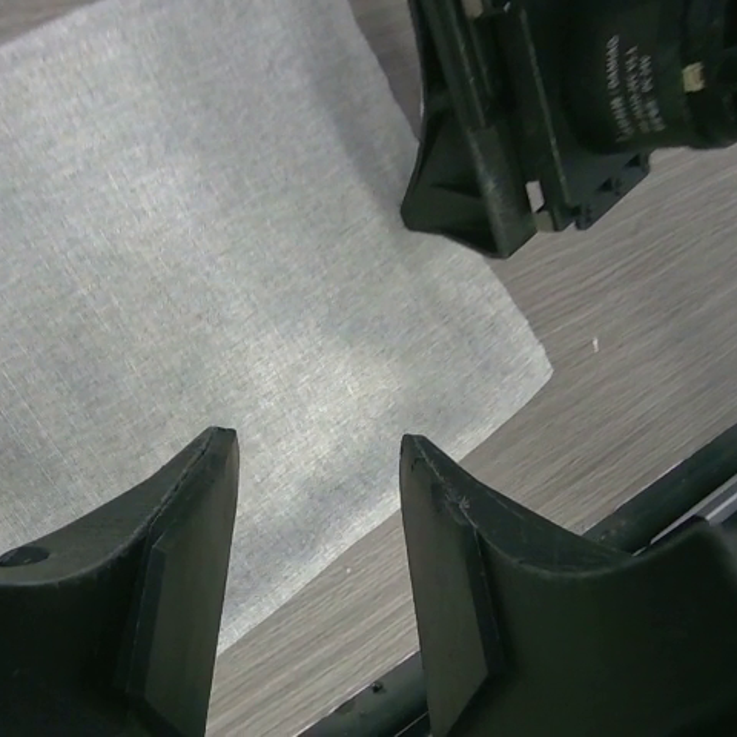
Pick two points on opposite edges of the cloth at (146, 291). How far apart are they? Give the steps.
Real span ≈ 25.2 cm
Edge pixels: (7, 45), (309, 580)
Span in the image = √((309 - 7)² + (580 - 45)²) = 614 px
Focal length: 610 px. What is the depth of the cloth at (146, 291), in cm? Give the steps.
Distance from the camera = focal length × real span / span in the image = 610 × 25.2 / 614 = 25.0 cm
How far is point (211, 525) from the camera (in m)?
0.116
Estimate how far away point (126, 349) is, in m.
0.248
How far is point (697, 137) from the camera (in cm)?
17.4
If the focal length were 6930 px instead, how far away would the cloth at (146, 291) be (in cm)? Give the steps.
Distance from the camera = focal length × real span / span in the image = 6930 × 25.2 / 614 = 284.4 cm
